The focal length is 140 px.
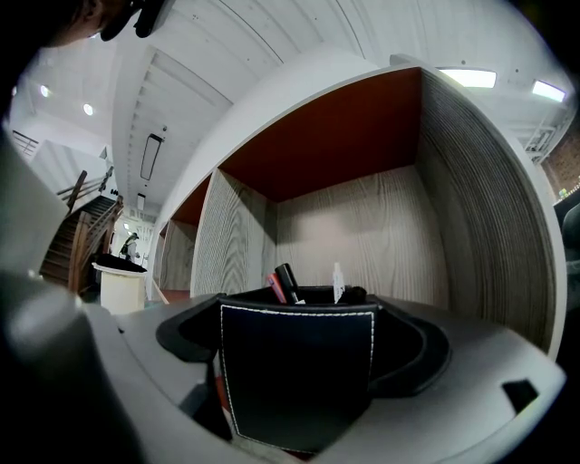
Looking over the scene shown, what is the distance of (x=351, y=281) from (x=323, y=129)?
0.175m

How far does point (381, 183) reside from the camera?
0.165 metres

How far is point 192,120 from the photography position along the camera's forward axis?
1250mm

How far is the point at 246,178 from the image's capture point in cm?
18.9

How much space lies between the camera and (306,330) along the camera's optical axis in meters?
0.079

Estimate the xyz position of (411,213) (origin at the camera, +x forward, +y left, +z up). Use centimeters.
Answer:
(13.5, -14.3, 2.1)

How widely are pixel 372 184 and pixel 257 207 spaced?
0.180 meters

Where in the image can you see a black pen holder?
[296,389]

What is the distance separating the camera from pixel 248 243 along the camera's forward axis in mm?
193

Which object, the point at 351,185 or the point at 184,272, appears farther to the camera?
the point at 184,272

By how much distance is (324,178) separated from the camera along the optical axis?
0.193m

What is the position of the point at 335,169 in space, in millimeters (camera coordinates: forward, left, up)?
(172, -57, 84)

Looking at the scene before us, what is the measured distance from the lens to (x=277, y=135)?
0.126 meters

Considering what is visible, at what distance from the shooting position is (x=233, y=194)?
18.2 centimetres

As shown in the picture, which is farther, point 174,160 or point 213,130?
point 174,160

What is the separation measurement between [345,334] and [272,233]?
193mm

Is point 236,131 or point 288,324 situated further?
point 236,131

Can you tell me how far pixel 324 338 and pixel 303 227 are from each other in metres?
0.164
